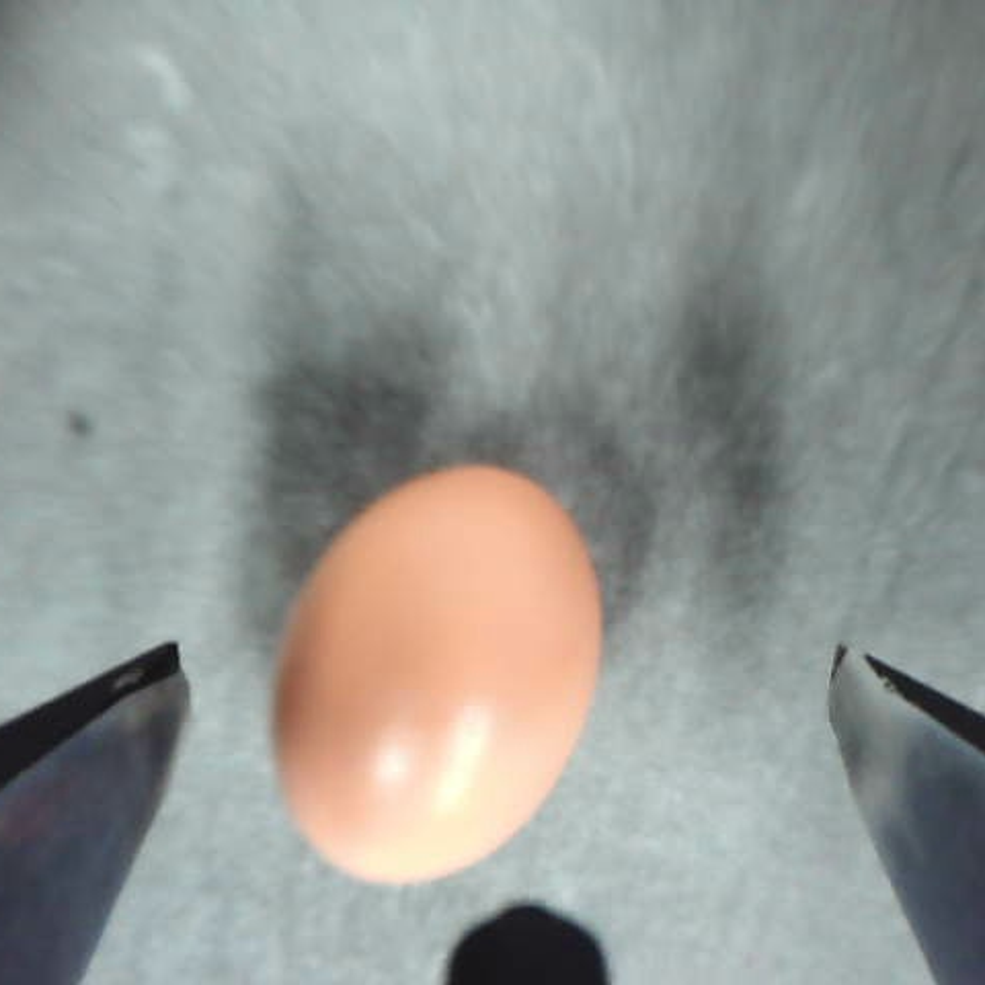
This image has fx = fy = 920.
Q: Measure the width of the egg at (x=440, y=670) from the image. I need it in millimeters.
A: It measures about 43 millimeters.
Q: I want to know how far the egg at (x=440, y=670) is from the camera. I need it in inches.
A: Approximately 4.6 inches.
